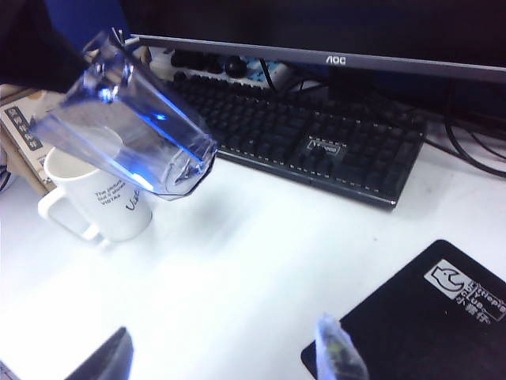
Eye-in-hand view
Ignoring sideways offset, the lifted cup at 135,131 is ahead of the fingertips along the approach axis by 5.1 inches.
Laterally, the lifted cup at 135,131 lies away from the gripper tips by 2.5 inches left.
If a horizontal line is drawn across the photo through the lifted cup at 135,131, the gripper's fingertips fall below it.
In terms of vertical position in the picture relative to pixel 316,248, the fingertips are further down.
